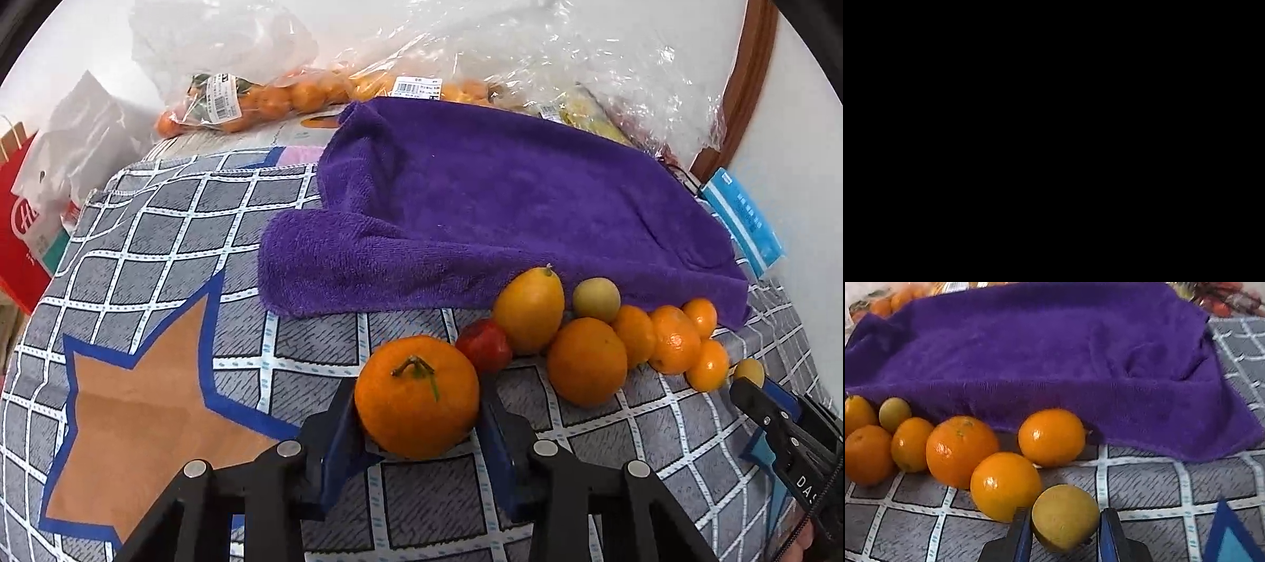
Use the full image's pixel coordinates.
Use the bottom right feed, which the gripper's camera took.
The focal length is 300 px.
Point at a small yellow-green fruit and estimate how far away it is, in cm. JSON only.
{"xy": [1065, 516], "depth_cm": 10.8}
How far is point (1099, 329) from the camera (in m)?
0.271
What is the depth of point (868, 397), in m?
0.185
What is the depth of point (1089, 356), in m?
0.237
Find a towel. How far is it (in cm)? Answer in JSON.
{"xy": [1031, 363], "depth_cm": 23.9}
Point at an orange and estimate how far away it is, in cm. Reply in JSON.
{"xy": [1006, 485], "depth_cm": 13.2}
